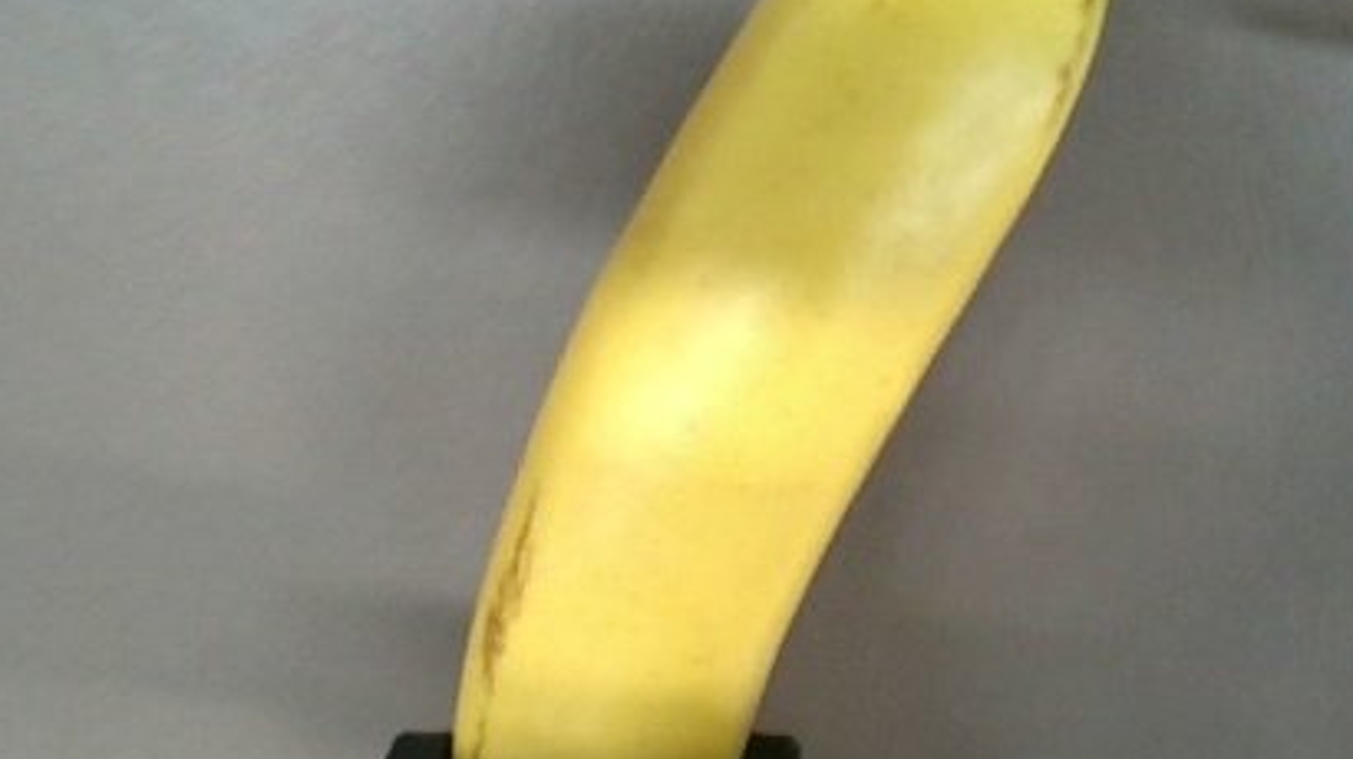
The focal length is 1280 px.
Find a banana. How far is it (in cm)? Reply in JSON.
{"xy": [862, 153], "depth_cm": 12.8}
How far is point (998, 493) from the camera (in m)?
0.19
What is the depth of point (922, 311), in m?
0.13
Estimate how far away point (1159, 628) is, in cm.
18.9
